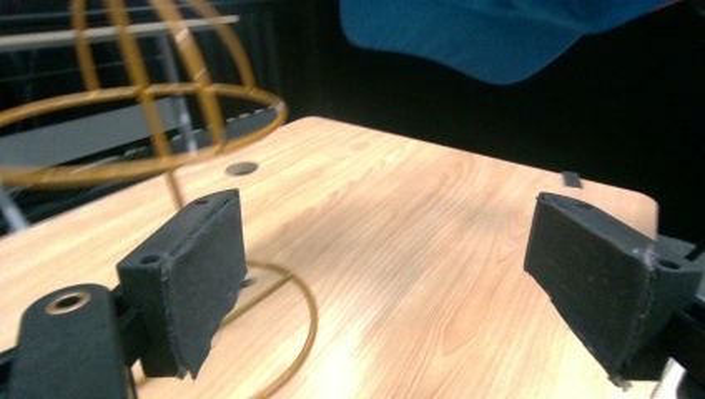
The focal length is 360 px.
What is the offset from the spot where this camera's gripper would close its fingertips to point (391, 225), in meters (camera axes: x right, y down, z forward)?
(0.036, 0.024, 0.304)

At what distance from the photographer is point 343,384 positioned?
250 mm

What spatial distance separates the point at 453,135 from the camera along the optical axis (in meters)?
1.387

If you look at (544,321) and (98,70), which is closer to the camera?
(544,321)

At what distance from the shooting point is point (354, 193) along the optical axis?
1.578 feet

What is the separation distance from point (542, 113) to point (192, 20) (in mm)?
1169

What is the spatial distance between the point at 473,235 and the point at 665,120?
0.885 m

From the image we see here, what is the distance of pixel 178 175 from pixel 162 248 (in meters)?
0.520

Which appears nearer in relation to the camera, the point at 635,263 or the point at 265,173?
the point at 635,263

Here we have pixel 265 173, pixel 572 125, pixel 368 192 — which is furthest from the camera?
pixel 572 125

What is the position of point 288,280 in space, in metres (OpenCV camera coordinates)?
(-0.059, 0.076, 0.340)

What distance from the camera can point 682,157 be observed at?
0.916 metres

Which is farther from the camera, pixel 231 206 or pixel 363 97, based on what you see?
pixel 363 97

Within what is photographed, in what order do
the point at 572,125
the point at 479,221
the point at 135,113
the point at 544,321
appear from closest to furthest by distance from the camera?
1. the point at 544,321
2. the point at 479,221
3. the point at 572,125
4. the point at 135,113

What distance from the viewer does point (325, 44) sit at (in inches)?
58.29

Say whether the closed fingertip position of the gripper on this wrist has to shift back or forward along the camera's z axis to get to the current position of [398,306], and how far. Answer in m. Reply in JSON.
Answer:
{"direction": "forward", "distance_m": 0.198}

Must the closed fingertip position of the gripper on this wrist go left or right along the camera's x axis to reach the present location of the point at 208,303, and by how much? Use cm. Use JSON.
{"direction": "left", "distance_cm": 4.2}

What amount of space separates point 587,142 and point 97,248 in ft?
3.952

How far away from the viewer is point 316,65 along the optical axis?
1.505 m

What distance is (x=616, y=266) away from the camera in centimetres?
7.0

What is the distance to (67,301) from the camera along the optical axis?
2.43 inches

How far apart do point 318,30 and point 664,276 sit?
1549 mm

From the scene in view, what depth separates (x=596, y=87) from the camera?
1006 millimetres

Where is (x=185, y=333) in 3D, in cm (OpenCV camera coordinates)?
(-3.2, 2.6, 6.9)

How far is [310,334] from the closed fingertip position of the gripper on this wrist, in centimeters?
20.3

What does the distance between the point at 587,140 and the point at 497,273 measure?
939 mm

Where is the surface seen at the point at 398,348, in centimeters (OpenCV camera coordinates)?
(3.6, 11.4, 27.5)
